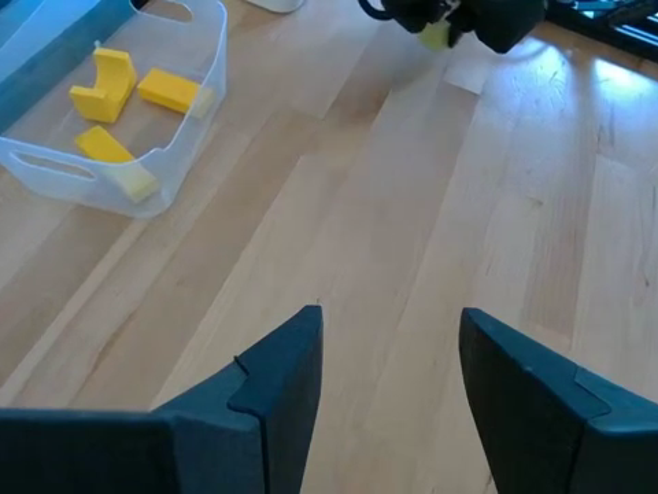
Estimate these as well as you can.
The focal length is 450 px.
(1) With depth held fixed, what translation aligns the gripper with the yellow block at column 99, row 102 in centimeters?
Solution: Left: 23.0 centimeters, then up: 4.7 centimeters.
(2) In the approach direction, what's the distance between the fingertips and the yellow block at column 99, row 102 in centimeters?
Solution: 30.4 centimeters.
